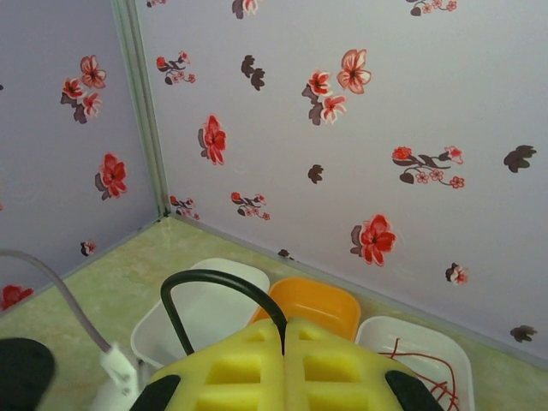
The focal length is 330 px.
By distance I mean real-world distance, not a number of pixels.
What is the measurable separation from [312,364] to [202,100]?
74.7 centimetres

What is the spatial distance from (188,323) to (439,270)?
0.474 meters

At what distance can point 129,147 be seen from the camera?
0.845 metres

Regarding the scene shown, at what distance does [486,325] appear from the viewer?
0.608 meters

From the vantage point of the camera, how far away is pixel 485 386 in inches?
20.41

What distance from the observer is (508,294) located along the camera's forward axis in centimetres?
56.4

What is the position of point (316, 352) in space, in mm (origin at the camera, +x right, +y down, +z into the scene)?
(9, 31, 71)

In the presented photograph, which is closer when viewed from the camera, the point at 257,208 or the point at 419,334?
the point at 419,334

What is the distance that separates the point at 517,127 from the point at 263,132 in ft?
1.429

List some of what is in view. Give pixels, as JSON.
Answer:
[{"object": "black cable", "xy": [213, 278]}, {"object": "red cable", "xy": [425, 355]}]

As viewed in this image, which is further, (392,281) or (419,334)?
(392,281)

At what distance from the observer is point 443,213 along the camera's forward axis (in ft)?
1.858

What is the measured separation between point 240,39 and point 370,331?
577 millimetres

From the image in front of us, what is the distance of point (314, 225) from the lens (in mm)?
725

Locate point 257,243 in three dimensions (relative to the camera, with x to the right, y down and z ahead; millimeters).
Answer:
(-48, 95, 845)

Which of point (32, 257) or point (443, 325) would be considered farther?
point (32, 257)

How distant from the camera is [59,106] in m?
0.680

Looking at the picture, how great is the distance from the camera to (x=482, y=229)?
54.3cm
